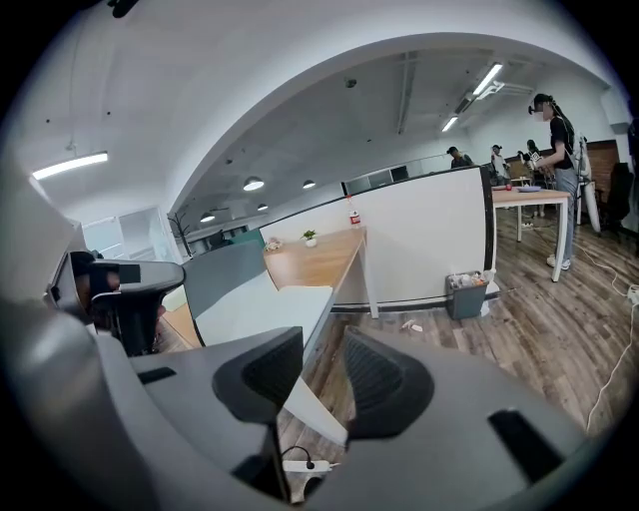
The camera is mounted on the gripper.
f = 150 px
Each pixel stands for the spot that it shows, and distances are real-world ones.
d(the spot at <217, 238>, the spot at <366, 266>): 71.1 in
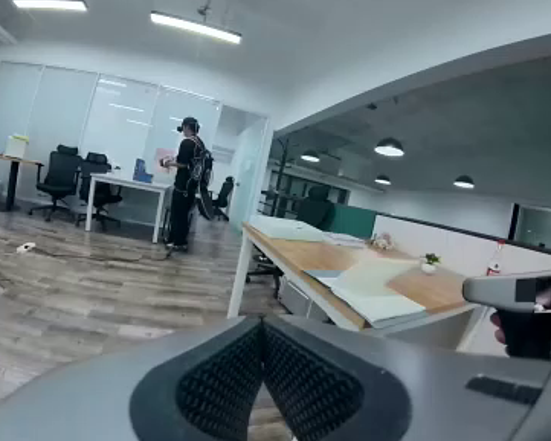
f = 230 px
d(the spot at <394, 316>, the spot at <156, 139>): 150.3 in
